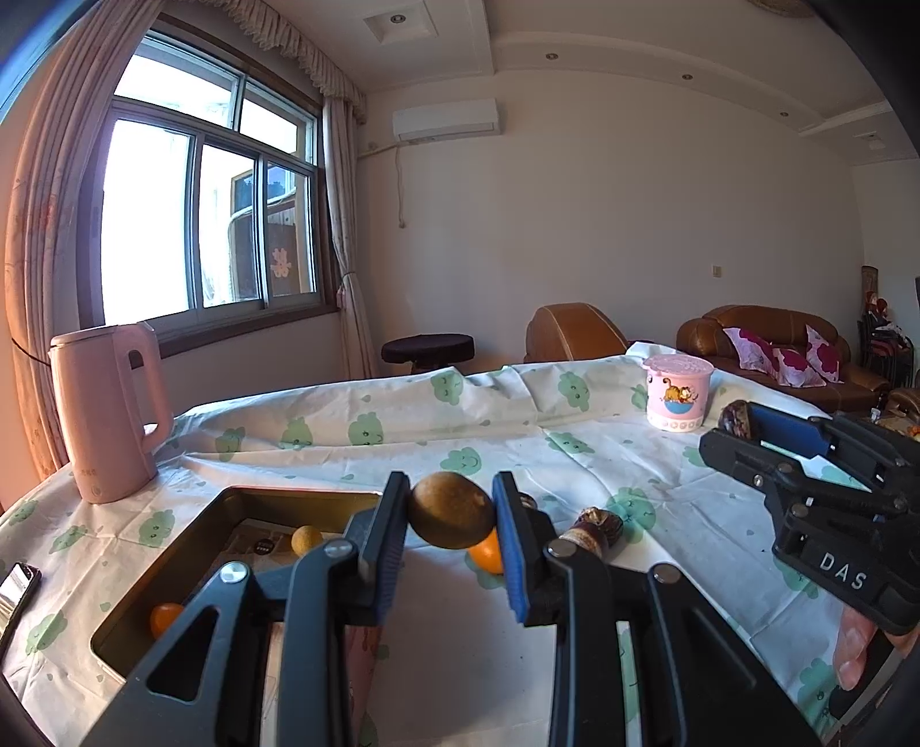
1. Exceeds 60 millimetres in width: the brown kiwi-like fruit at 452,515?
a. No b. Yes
a. No
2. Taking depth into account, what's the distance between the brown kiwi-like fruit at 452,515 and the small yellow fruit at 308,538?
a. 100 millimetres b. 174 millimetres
b. 174 millimetres
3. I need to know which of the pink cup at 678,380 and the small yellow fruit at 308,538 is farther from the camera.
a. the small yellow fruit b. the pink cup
b. the pink cup
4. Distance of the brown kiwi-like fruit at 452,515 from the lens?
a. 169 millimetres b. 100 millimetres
b. 100 millimetres
